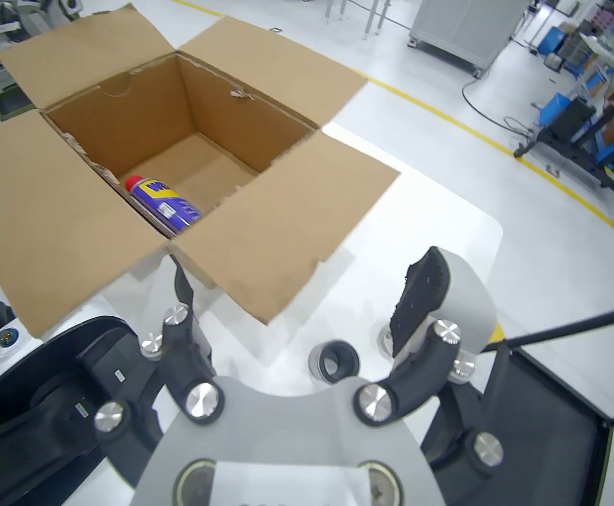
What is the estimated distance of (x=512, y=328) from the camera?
101.7 cm

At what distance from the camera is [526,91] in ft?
7.858

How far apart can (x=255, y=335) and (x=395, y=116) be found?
6.770ft

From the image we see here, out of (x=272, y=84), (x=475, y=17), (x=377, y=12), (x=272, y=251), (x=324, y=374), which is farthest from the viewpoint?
(x=377, y=12)

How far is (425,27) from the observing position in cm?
237.2

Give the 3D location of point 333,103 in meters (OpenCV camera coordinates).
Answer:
(0.052, -0.201, 0.313)

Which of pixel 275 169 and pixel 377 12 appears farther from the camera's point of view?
pixel 377 12

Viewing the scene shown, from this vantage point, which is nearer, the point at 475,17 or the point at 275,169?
the point at 275,169

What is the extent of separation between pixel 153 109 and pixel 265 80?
0.222 metres

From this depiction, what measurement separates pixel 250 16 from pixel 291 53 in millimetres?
3408

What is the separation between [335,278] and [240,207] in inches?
8.32

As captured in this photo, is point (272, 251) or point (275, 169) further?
point (275, 169)

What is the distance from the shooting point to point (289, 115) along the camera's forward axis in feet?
1.035

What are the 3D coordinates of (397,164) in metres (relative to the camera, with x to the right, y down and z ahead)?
(0.235, -0.191, 0.517)

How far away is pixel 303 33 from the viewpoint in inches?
96.82

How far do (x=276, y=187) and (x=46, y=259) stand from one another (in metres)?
0.212

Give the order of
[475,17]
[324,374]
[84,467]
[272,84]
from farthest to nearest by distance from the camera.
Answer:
[475,17]
[84,467]
[272,84]
[324,374]

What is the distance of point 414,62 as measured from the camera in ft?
7.775

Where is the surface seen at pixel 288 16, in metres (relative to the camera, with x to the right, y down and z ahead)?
(-0.090, -2.909, 2.688)

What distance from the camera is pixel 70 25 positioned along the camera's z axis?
30.7 centimetres

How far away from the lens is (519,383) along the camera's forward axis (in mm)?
515

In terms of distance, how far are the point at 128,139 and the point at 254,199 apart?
0.332 m

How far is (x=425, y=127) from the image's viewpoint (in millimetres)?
1753
